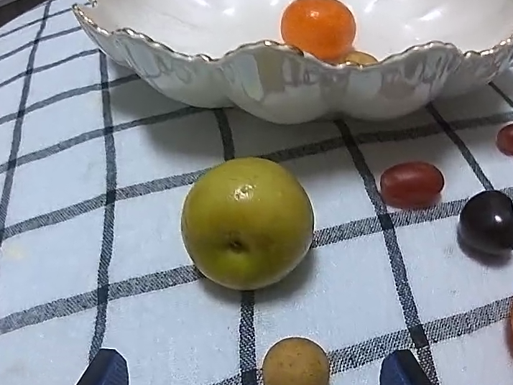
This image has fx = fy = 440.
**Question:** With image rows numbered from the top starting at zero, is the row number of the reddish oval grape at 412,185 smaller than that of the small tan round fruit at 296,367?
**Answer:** yes

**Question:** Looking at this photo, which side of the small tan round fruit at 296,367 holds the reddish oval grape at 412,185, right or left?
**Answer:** right

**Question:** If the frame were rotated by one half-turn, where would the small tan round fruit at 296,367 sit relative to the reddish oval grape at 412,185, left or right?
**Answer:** right

